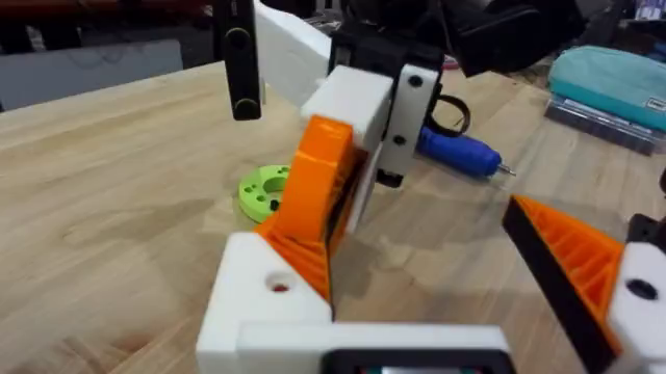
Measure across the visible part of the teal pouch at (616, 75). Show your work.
Physical size ≈ 11.2 cm
Edges: (604, 110), (624, 52)
Apparent size = √((624 - 604)² + (110 - 52)²) = 61 px
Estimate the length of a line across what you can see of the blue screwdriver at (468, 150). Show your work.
Physical size ≈ 4.6 cm
Edges: (460, 171), (473, 139)
Apparent size = √((473 - 460)² + (171 - 139)²) = 35 px
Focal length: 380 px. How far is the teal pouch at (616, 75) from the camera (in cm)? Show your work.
Distance from the camera = focal length · physical size / apparent size = 380 · 11.2 / 61 = 69.8 cm
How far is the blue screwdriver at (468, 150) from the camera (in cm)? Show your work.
Distance from the camera = focal length · physical size / apparent size = 380 · 4.6 / 35 = 49.9 cm
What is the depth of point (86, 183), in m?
0.405
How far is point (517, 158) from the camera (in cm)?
59.4
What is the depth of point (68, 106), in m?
0.518
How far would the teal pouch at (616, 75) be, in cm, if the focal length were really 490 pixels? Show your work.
Distance from the camera = focal length · physical size / apparent size = 490 · 11.2 / 61 = 90.0 cm
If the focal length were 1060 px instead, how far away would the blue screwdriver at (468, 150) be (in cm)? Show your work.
Distance from the camera = focal length · physical size / apparent size = 1060 · 4.6 / 35 = 139.3 cm
